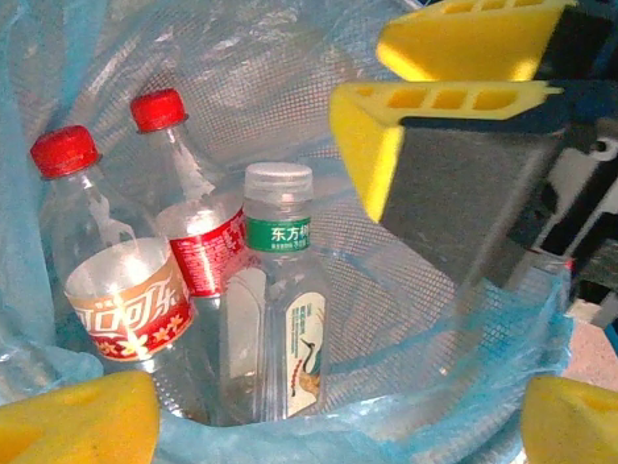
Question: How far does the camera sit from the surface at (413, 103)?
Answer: Around 141 millimetres.

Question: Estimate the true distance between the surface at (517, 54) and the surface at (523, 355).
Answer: I'd say 118 millimetres.

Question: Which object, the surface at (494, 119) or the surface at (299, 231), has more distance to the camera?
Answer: That would be the surface at (299, 231).

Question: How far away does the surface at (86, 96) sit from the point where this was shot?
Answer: Depth: 270 millimetres.

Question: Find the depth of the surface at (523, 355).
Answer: The surface at (523, 355) sits about 207 millimetres away.

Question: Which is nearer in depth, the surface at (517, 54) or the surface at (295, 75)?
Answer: Closer: the surface at (517, 54)

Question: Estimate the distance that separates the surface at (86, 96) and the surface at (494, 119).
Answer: 224 millimetres

